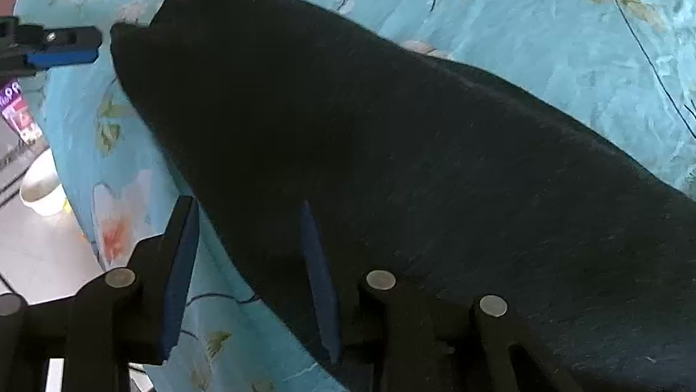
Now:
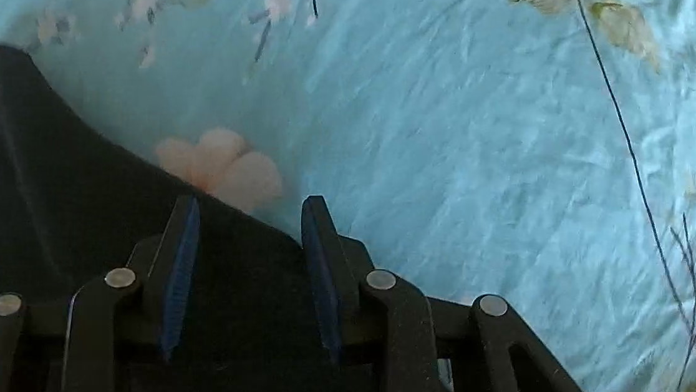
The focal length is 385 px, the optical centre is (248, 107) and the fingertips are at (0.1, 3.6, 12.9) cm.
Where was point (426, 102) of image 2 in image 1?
[535, 33]
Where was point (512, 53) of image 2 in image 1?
[579, 17]
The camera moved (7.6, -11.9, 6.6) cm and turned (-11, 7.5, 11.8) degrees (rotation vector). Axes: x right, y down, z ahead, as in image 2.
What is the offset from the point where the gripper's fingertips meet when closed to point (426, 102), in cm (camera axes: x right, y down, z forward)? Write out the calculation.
In image 1: (535, 33)
Lens distortion: too large to triangulate
Depth ≈ 13.6 cm
Right of the camera ≈ 6.8 cm
Down from the camera ≈ -0.2 cm
Offset = (right, down, depth) - fingertips = (6.8, -0.2, 13.6) - (0.1, 3.6, 12.9) = (6.7, -3.8, 0.7) cm
Would closing now pinch that exact spot? no
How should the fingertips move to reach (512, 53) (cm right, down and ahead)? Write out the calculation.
In image 1: (579, 17)
Lens distortion: too large to triangulate
Depth ≈ 12.6 cm
Right of the camera ≈ 10.6 cm
Down from the camera ≈ -2.1 cm
Offset = (right, down, depth) - fingertips = (10.6, -2.1, 12.6) - (0.1, 3.6, 12.9) = (10.5, -5.7, -0.3) cm
Would closing now pinch that exact spot? no
